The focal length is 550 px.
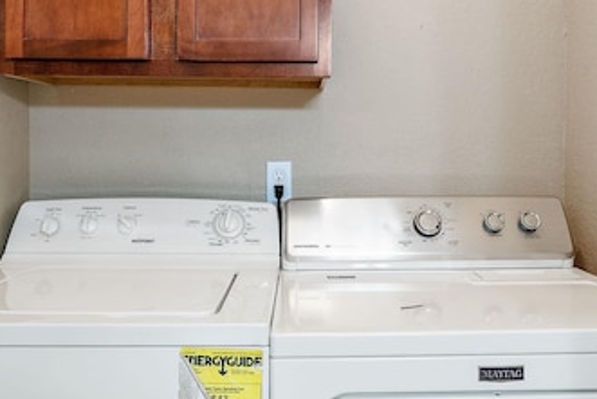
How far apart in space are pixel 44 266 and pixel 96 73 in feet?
1.66

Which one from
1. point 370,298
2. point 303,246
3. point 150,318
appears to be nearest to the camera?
point 150,318

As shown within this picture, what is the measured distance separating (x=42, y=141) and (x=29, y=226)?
30 centimetres

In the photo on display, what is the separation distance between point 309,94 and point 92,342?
0.97m

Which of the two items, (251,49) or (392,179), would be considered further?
(392,179)

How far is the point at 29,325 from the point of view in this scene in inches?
35.6

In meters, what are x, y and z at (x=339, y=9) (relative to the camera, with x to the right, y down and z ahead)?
(0.12, -0.57, 1.59)

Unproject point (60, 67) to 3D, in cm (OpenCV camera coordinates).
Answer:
(-57, -32, 131)

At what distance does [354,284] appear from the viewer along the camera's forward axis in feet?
4.19

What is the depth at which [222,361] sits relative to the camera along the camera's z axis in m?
0.89

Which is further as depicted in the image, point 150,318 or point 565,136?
point 565,136

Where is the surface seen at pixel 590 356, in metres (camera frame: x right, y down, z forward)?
(0.47, 0.25, 0.90)

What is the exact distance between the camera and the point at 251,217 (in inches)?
58.9

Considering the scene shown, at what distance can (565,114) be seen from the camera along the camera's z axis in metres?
1.62

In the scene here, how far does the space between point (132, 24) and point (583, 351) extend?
1133 millimetres

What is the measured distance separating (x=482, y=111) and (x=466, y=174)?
0.20 metres

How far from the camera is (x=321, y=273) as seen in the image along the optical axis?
4.59 feet

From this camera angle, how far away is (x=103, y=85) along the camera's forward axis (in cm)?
162

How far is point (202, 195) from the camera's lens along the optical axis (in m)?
1.65

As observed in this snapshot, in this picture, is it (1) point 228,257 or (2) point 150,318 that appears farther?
(1) point 228,257

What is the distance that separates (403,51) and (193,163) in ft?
2.33

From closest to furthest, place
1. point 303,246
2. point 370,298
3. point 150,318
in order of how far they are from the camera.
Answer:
point 150,318, point 370,298, point 303,246

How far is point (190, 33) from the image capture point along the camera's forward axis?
4.19 feet
